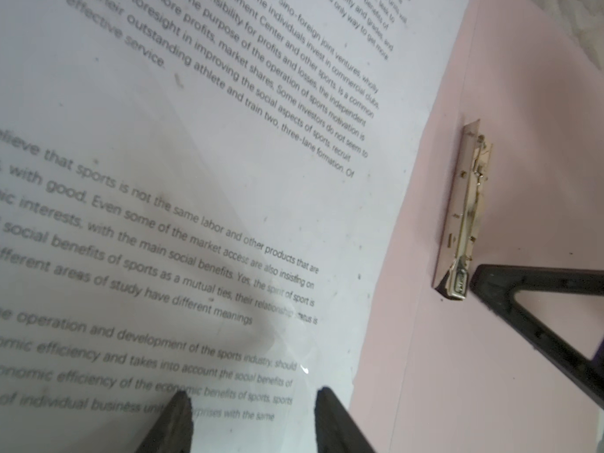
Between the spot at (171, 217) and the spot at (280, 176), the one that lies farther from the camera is the spot at (280, 176).
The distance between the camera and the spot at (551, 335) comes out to 0.151 meters.
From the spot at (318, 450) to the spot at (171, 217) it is 0.081 meters.
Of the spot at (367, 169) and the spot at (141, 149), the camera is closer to the spot at (141, 149).
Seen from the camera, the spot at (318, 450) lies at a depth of 0.090 meters.
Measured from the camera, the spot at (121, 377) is 0.077 meters away.
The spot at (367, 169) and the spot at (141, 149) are 0.098 meters apart.
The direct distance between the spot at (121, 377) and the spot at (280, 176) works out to 0.081 meters.
